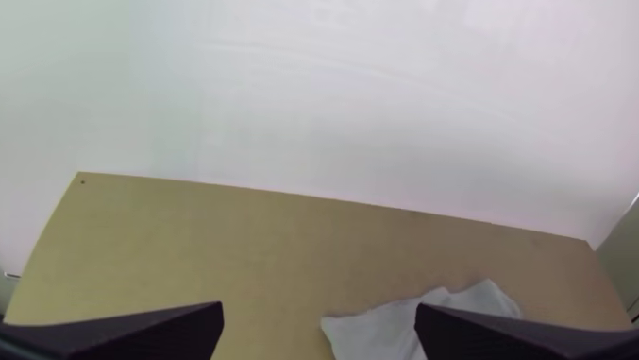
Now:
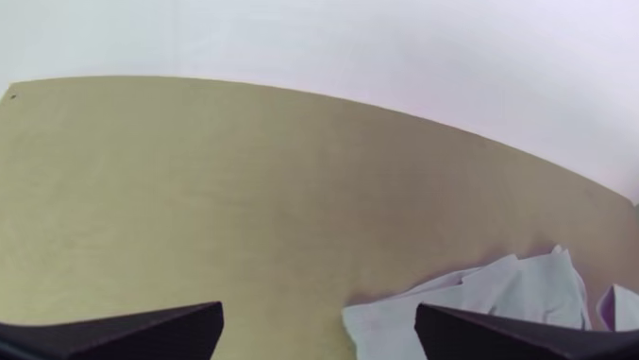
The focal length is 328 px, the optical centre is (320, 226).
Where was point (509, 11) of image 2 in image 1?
[427, 117]
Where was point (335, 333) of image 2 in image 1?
[317, 335]
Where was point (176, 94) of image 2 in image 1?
[208, 193]
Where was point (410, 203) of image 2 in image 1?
[366, 260]
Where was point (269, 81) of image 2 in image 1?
[269, 186]
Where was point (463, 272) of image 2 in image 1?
[405, 300]
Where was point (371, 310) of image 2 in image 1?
[340, 321]
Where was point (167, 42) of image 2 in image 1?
[201, 157]
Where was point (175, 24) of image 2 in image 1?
[207, 145]
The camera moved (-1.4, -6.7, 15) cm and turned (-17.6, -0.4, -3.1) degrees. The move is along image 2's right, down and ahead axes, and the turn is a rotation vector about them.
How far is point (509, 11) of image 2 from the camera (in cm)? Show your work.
In image 1: (427, 117)
Lens distortion: too large to triangulate
Depth ≈ 23.7 cm
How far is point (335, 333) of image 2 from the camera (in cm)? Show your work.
In image 1: (317, 335)
Lens distortion: small
With the camera's turn undone = (317, 335) rotated by (17.6, 0.4, 3.1) degrees = (316, 230)
Parallax in y = 230 - 333 = -103 px
Pixels from centre = 230 - 226 = 4 px
Depth = (focal length · move down - pixels from centre · move ahead) / parallax = (328 · (-6.7) - 4 · 15) / (-103) = (-2197.6 - 60) / (-103) = -2257.6 / (-103) = 21.9 cm
